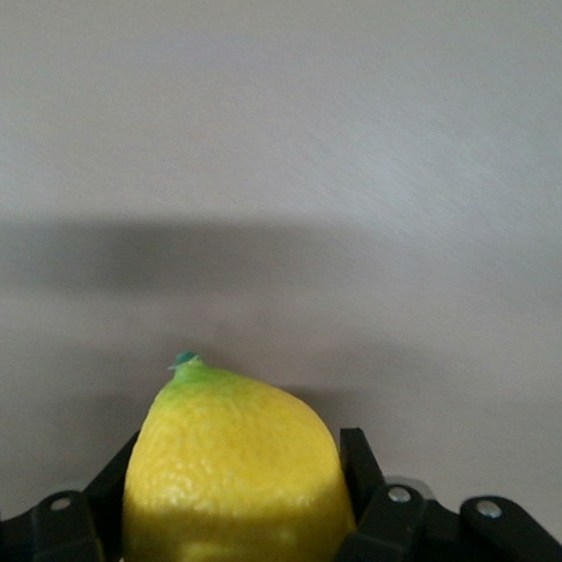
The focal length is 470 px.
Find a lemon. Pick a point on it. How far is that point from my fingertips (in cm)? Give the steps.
Where the fingertips would meet: pixel (249, 444), depth ≈ 16.4 cm
Lemon: pixel (235, 480), depth ≈ 10.5 cm
Forward = object depth - fingertip depth = 10.5 - 16.4 = -5.9 cm
Right of the fingertips ≈ 0.1 cm
Down from the fingertips ≈ -1.3 cm
Total distance = sqrt(forward^2 + right^2 + down^2) = sqrt((-5.9)^2 + 0.1^2 + (-1.3)^2) = 6.0 cm
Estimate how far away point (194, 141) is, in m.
0.178
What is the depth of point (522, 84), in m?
0.171
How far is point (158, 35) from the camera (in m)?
0.173
